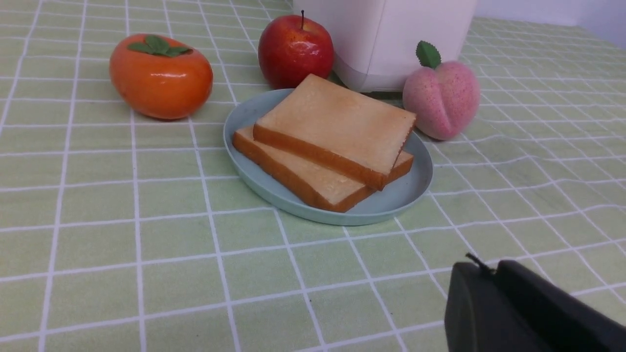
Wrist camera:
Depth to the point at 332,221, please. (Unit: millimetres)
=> approximately 324 millimetres
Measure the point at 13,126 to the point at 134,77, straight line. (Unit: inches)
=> approximately 3.9 inches
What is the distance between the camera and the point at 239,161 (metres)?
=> approximately 0.360 metres
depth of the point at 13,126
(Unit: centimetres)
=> approximately 34.3 centimetres
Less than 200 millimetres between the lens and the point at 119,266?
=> nope
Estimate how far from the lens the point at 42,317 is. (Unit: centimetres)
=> approximately 23.1 centimetres
